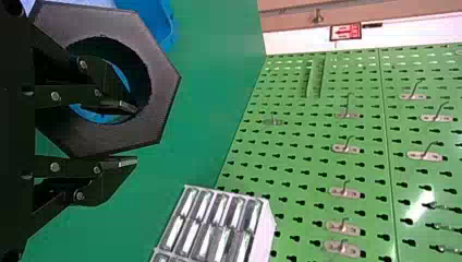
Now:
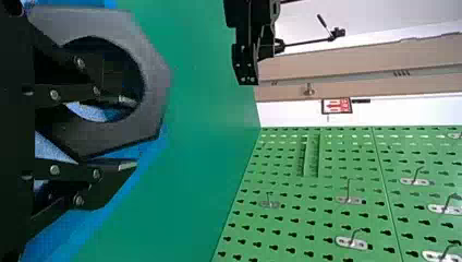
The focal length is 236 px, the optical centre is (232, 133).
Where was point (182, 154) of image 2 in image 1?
[191, 69]
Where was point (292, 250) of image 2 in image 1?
[293, 157]
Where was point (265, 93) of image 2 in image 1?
[273, 23]
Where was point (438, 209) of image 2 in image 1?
[429, 118]
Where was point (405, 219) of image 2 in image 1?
[397, 128]
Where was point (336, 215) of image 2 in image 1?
[334, 128]
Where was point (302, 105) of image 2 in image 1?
[310, 33]
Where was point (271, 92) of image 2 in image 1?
[280, 21]
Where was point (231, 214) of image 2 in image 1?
[238, 132]
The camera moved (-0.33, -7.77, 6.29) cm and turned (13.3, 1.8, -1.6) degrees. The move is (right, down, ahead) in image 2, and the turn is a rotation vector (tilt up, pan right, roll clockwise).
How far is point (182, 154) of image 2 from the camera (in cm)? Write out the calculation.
Same point in image 1: (191, 69)
Lens distortion: small
Corrected for the turn = (191, 69) rotated by (-13.3, -1.8, 1.6) degrees = (186, 124)
Shift in y = 124 - 154 = -30 px
Pixels from centre = 124 - 133 = -9 px
Depth = (focal length · move down - pixels from centre · move ahead) / shift = (236 · (-7.77) - (-9) · 6.29) / (-30) = (-1833.72 - (-56.61)) / (-30) = -1777.11 / (-30) = 59.2 cm
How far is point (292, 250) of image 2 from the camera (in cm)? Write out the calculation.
Same point in image 1: (293, 157)
Lens distortion: small
Corrected for the turn = (293, 157) rotated by (-13.3, -1.8, 1.6) degrees = (287, 216)
Shift in y = 216 - 250 = -34 px
Pixels from centre = 216 - 133 = 83 px
Depth = (focal length · move down - pixels from centre · move ahead) / shift = (236 · (-7.77) - 83 · 6.29) / (-34) = (-1833.72 - 522.07) / (-34) = -2355.79 / (-34) = 69.3 cm
